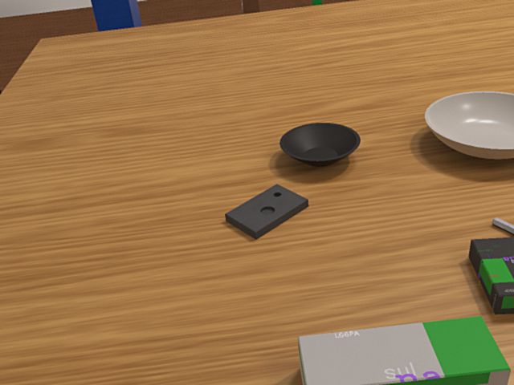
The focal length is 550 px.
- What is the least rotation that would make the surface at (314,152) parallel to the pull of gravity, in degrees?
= 90
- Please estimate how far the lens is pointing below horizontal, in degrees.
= 33
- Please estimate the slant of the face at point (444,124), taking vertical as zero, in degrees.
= 52
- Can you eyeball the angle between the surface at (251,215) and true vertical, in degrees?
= 90
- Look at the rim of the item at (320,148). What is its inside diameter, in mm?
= 74
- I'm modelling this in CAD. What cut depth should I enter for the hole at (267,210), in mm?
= 3
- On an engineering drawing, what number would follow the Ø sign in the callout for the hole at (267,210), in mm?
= 13
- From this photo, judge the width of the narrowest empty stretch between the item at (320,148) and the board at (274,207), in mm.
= 33
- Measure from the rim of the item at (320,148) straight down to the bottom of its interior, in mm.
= 17
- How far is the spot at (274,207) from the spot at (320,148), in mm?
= 119
